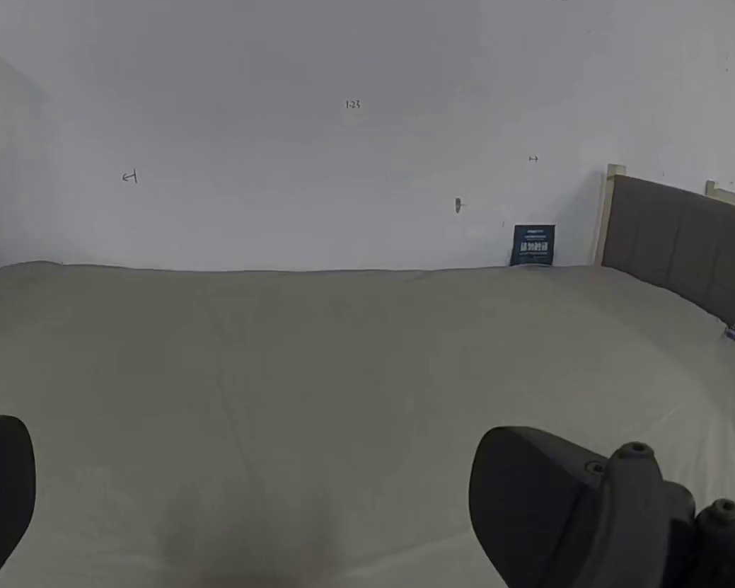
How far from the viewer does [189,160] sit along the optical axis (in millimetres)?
985

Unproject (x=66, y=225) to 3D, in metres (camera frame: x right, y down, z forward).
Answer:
(-0.900, -0.191, 0.961)

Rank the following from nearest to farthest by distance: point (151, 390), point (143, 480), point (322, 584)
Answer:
point (322, 584)
point (143, 480)
point (151, 390)

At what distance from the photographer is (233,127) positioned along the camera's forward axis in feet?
3.22

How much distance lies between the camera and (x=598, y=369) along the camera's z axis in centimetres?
70.0

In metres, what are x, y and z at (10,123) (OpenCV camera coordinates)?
(-1.053, -0.504, 0.793)

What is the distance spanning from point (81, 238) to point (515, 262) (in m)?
1.41

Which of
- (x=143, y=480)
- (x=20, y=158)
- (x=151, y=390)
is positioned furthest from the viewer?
(x=20, y=158)

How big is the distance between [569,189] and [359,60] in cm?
83.7

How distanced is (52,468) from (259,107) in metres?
0.97

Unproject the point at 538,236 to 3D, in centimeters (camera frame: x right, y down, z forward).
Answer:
(59.6, -17.6, 132.3)

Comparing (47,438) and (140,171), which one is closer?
(47,438)

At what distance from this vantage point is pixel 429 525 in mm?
397

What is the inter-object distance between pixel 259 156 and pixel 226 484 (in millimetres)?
873

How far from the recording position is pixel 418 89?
3.473 feet

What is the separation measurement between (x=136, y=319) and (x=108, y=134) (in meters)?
0.59

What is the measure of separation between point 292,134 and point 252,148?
117 mm

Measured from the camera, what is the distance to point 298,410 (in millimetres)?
554

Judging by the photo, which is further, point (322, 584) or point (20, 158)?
point (20, 158)

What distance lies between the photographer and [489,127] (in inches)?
45.26

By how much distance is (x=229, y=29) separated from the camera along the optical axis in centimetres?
87.2

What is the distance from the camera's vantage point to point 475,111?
1122mm
